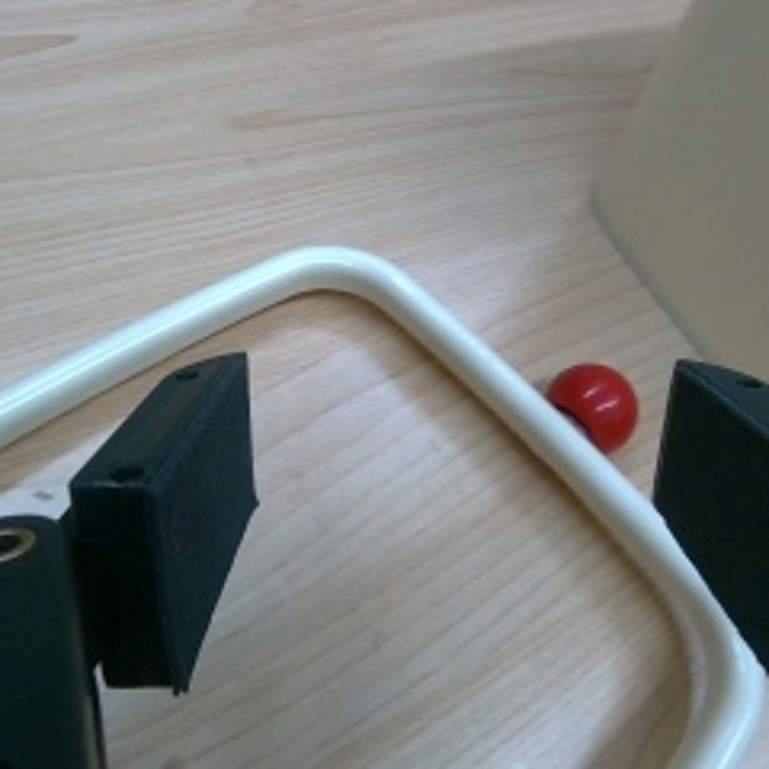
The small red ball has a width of 2cm.
